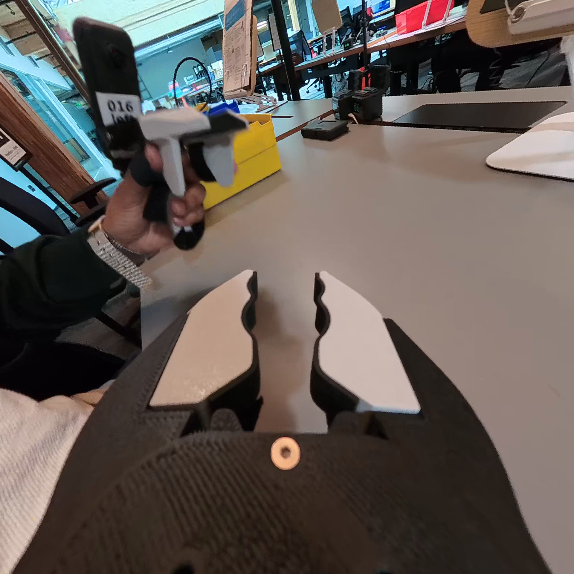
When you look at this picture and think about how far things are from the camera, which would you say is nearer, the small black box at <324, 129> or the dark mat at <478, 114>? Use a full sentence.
From the camera's viewpoint, the closer of the small black box at <324, 129> and the dark mat at <478, 114> is the dark mat.
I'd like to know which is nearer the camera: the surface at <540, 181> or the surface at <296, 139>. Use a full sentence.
When the surface at <540, 181> and the surface at <296, 139> are compared by distance to the camera, the closer is the surface at <540, 181>.
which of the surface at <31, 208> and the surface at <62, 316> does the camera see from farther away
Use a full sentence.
Looking at the surface at <31, 208> and the surface at <62, 316>, the one further back is the surface at <31, 208>.
